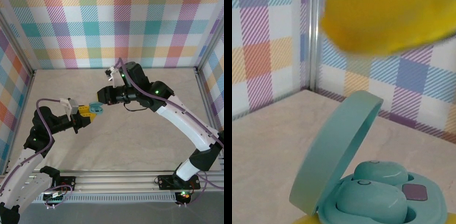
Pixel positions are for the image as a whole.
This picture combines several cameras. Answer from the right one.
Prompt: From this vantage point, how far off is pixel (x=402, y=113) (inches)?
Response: Approximately 34.8 in.

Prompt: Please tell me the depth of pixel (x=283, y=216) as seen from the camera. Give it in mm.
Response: Depth: 486 mm.

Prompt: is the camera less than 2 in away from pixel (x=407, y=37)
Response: no

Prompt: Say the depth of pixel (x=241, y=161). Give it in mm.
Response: Pixel (x=241, y=161) sits about 612 mm away.

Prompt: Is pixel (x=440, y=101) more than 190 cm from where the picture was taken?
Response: no

